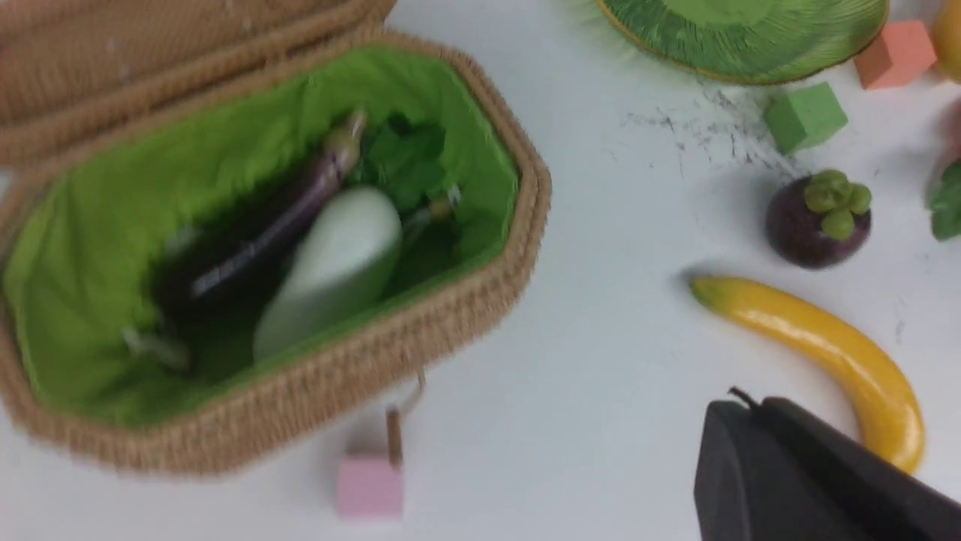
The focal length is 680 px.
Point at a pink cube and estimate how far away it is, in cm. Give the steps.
Position in the image: (369, 478)
Opposite edges: (337, 487), (402, 487)
Apparent size = 402 - 337 = 65 px
True size ≈ 3.6 cm
Distance from the camera = focal length * true size / apparent size = 680 * 3.6 / 65 = 37.7 cm
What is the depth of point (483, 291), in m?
0.328
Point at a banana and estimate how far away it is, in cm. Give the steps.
Position in the image: (745, 301)
Opposite edges: (735, 277), (924, 442)
Apparent size = sqrt((924 - 735)^2 + (442 - 277)^2) = 251 px
True size ≈ 15.2 cm
Distance from the camera = focal length * true size / apparent size = 680 * 15.2 / 251 = 41.2 cm
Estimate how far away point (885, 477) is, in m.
0.089
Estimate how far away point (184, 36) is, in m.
0.440
